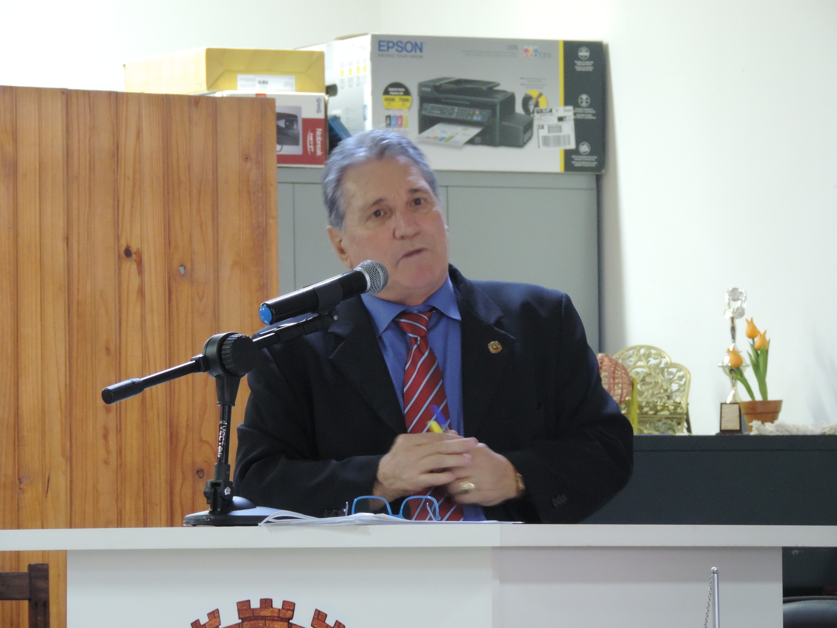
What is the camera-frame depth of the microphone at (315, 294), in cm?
895.0
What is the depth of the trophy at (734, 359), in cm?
1230.0
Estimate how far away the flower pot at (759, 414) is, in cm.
1230.0
